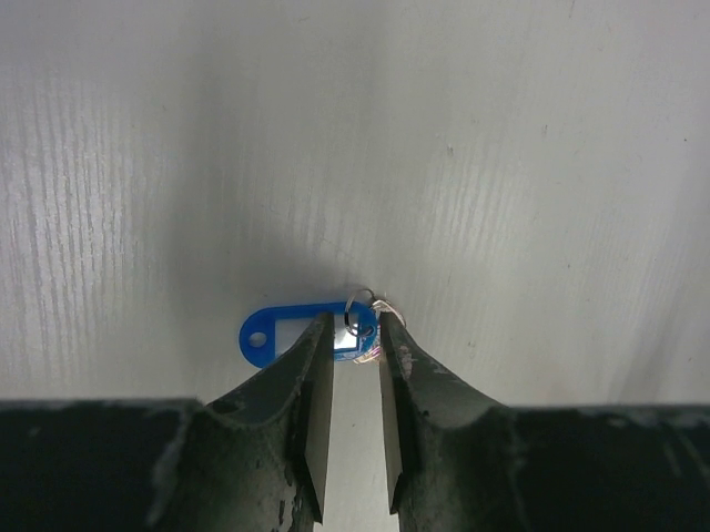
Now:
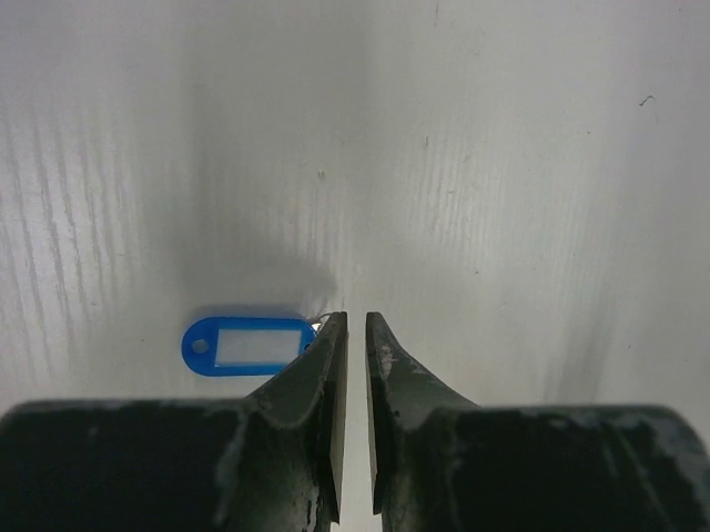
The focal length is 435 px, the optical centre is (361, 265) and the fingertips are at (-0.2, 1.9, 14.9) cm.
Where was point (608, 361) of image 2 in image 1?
[673, 363]
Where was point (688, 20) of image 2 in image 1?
out of view
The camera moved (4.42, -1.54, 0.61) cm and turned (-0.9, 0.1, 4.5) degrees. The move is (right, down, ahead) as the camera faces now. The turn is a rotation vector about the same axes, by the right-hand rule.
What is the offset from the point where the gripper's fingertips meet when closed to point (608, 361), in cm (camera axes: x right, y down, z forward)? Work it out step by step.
In image 1: (673, 363)
Lens distortion: small
With the camera's turn undone = (673, 363) rotated by (0.9, -0.1, -4.5) degrees = (677, 331)
Disparity in x = 677 - 608 = 69 px
Pixels from centre = 677 - 361 = 316 px
Depth = (focal length * move right - pixels from centre * move ahead) / disparity = (435 * 4.42 - 316 * 0.61) / 69 = (1922.7 - 192.76) / 69 = 1729.94 / 69 = 25.1 cm
Right of the camera ~ 14.4 cm
Down from the camera ~ 5.7 cm
Offset = (right, down, depth) - fingertips = (14.4, 5.7, 25.1) - (-0.2, 1.9, 14.9) = (14.6, 3.8, 10.2) cm
Is that point where the fingertips would close? no
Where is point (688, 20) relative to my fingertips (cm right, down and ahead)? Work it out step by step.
In image 1: out of view, so can't triangulate
Estimated depth ~ 20.1 cm
Right of the camera ~ 15.3 cm
Down from the camera ~ -11.5 cm
Offset = (right, down, depth) - fingertips = (15.3, -11.5, 20.1) - (-0.2, 1.9, 14.9) = (15.5, -13.4, 5.2) cm
Is that point where the fingertips would close? no
